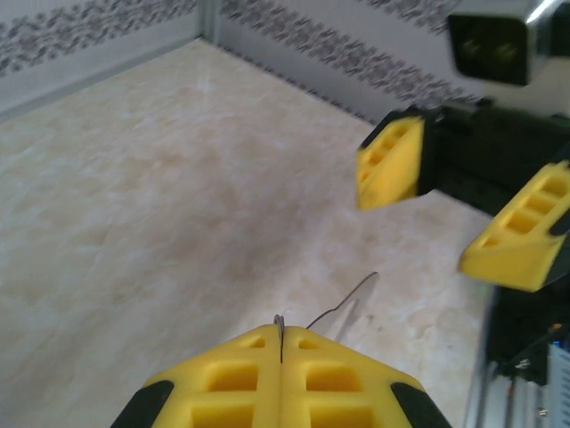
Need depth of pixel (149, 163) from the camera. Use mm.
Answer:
approx. 506 mm
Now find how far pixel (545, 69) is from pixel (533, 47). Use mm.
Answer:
approx. 14 mm
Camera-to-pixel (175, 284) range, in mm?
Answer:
approx. 397 mm
